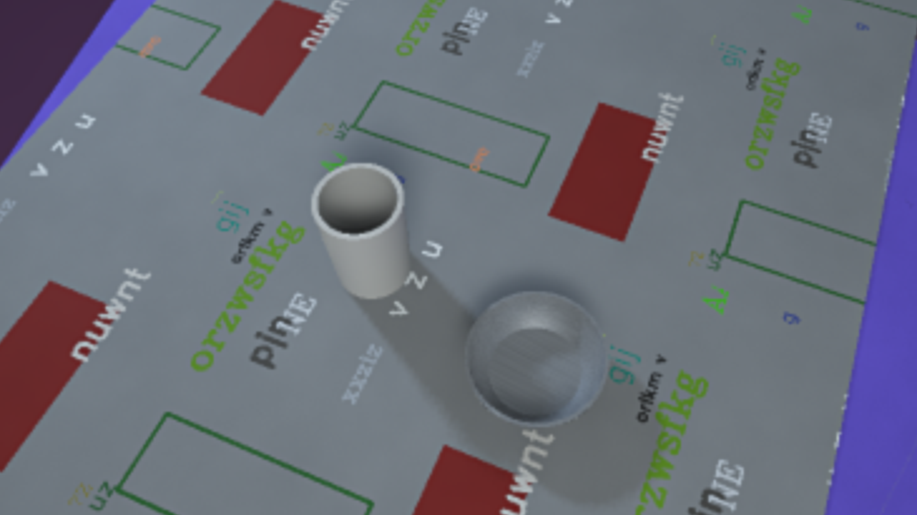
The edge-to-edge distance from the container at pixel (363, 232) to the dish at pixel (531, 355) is 1.5 inches.
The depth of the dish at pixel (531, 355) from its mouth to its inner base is 0.6 inches.
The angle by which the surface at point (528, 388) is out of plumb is 90°.
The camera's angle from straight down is 29°.
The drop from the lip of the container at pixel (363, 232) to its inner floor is 1.8 inches.
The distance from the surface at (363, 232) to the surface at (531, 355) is 3.4 inches.
